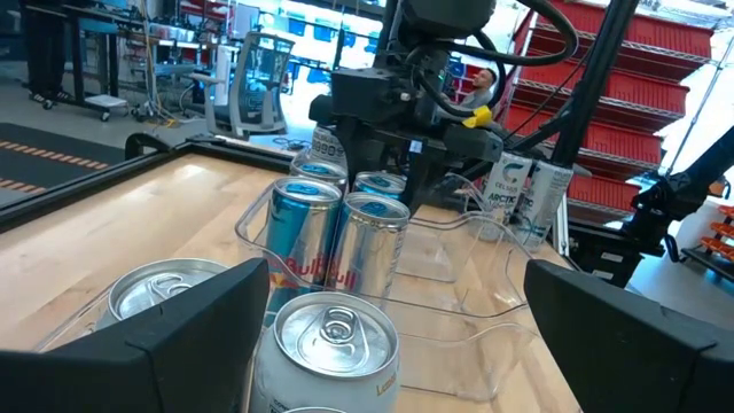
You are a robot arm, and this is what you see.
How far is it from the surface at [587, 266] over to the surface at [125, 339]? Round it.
0.8 m
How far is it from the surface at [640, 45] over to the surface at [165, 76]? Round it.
3.9 m
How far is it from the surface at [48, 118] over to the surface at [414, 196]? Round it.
3.8 m
